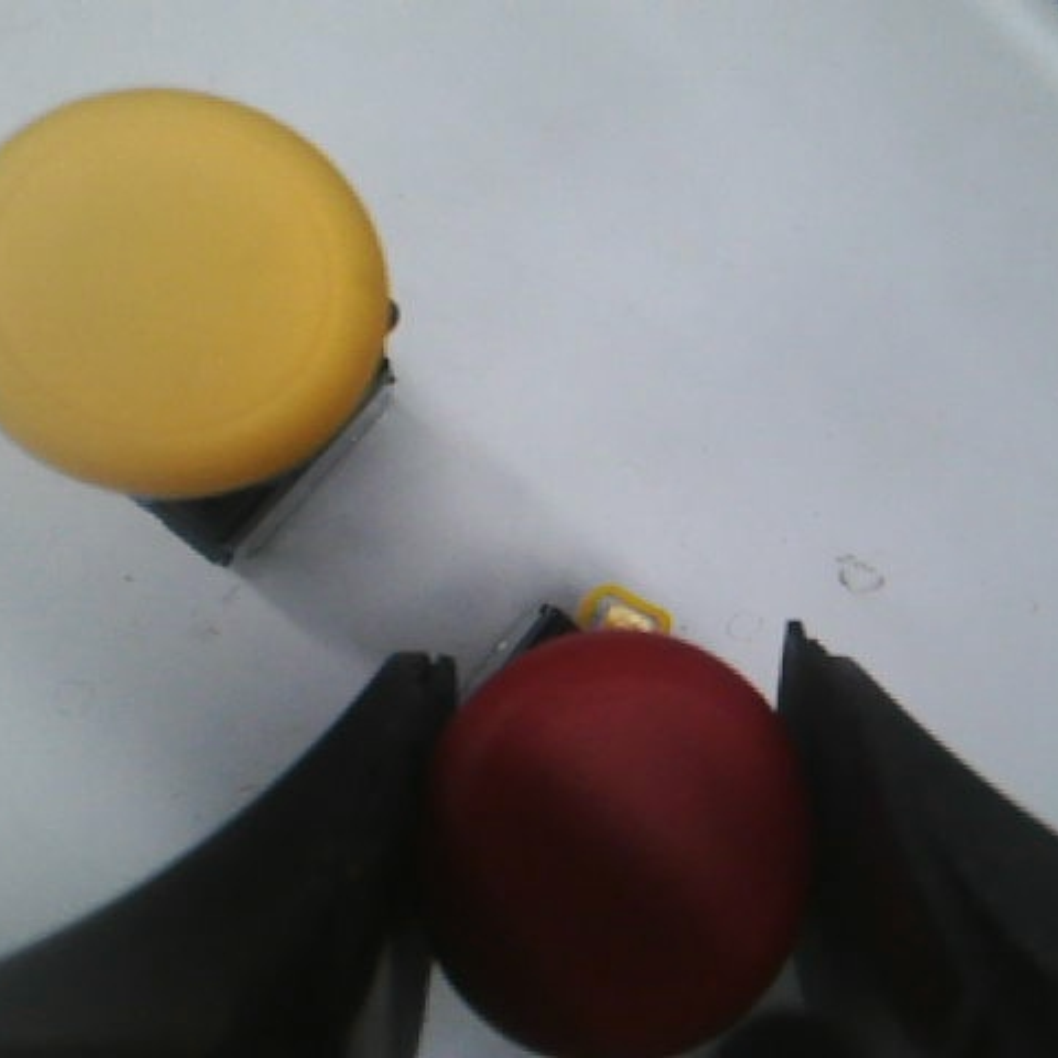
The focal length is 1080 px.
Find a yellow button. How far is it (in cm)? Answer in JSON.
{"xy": [166, 287], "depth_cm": 9.8}
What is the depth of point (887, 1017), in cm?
8.8
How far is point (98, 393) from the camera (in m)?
0.096
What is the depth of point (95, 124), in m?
0.098
